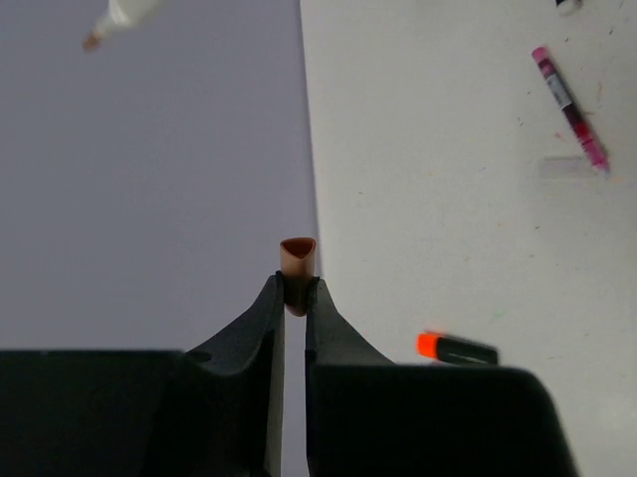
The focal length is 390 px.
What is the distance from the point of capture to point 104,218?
574mm

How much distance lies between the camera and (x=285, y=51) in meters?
0.71

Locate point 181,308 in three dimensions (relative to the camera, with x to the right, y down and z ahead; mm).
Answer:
(-215, 107, 617)

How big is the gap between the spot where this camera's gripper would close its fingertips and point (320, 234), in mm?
561

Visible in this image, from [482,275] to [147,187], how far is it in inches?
19.37

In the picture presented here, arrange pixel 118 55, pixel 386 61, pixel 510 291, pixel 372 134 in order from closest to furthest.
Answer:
pixel 510 291 → pixel 386 61 → pixel 372 134 → pixel 118 55

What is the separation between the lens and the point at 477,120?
1.262 feet

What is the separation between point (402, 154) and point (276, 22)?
40.4 centimetres

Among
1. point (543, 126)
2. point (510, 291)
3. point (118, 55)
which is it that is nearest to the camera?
point (543, 126)

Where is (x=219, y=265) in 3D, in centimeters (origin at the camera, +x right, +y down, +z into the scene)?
(-16.2, 4.1, 64.5)

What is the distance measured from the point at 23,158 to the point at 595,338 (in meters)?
0.69

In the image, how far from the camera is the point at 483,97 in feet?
1.23

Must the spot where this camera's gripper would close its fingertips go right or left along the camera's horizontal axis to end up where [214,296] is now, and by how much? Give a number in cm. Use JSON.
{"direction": "left", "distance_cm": 16.3}

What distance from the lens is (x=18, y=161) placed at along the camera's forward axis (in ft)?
1.74

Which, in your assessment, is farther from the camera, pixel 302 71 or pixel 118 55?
pixel 302 71

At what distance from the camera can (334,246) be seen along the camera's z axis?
2.187ft

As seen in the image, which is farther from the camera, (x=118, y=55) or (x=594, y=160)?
(x=118, y=55)

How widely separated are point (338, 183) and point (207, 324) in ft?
1.03

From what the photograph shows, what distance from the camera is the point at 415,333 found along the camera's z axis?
0.49 meters

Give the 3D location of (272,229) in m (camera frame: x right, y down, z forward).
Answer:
(-0.079, -0.021, 0.687)

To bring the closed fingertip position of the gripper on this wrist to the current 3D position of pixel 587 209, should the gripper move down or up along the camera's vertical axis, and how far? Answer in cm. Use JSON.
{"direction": "up", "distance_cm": 4.2}

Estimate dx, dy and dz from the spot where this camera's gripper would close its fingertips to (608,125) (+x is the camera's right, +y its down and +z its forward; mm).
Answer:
(219, -102, 132)

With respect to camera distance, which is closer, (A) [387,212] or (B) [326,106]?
(A) [387,212]

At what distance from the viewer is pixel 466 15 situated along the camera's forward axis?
386mm

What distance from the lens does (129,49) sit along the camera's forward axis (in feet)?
1.96

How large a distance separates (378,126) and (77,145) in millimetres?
435

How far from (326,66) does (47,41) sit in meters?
0.41
